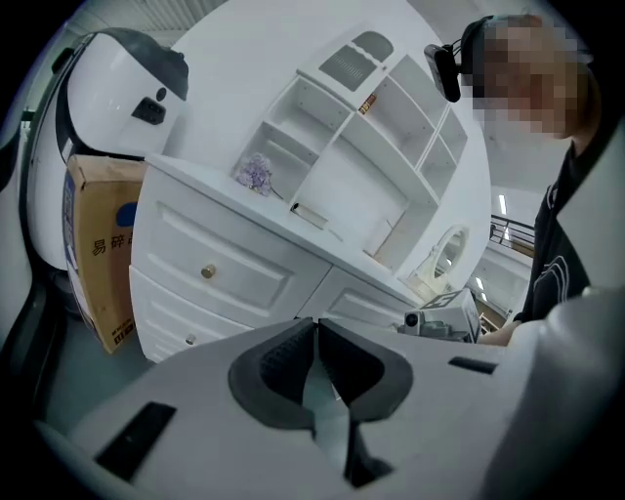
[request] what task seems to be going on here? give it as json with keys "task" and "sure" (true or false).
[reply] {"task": "unclear, maybe a robot being set up or operated beside a white cabinet while a person stands nearby", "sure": false}
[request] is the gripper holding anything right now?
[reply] it doesn't look like it's holding anything, its dark jaws seem to be closed on nothing.
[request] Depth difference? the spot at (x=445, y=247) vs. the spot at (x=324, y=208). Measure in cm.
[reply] approx. 39.1 centimeters
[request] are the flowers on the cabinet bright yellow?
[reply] no, they're a pale purple.
